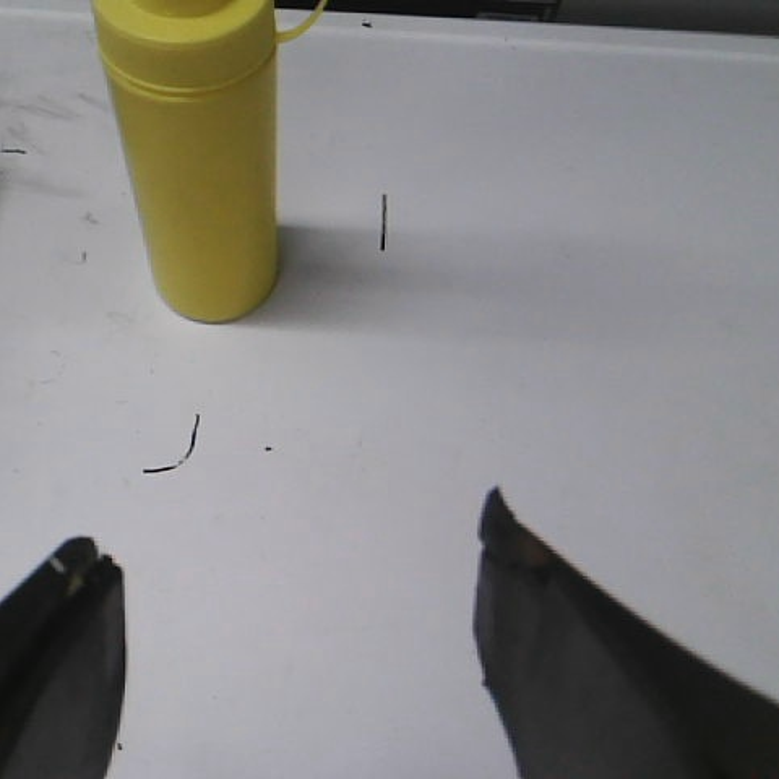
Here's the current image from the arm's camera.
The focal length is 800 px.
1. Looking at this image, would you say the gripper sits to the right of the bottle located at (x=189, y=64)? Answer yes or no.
yes
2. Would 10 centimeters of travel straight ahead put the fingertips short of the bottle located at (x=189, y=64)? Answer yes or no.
yes
